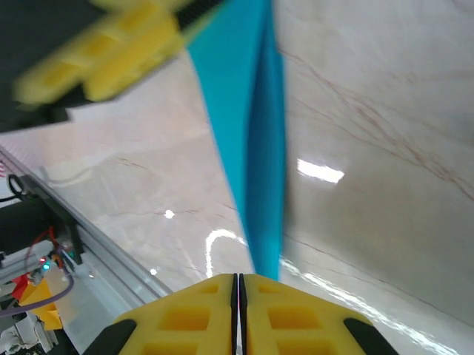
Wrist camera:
> What two moves in the plane normal to the approach direction would put the TCP in line with the paper located at (252, 133) (metres)?
0.005 to the right, 0.040 up
> How far must I push the gripper forward so the fingertips line up with the paper located at (252, 133) (metres)?
0.035
